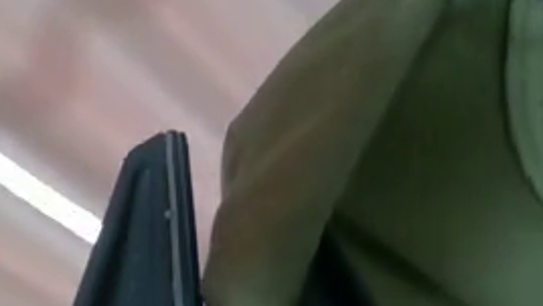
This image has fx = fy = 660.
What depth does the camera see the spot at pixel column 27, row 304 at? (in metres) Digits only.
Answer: 0.824
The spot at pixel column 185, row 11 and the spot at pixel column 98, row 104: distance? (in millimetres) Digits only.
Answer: 146
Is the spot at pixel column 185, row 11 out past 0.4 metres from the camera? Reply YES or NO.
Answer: YES.
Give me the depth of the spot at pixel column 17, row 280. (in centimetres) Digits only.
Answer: 80.0
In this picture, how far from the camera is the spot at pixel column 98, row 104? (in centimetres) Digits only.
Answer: 74.9
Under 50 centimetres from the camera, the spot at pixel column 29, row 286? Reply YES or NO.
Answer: NO.
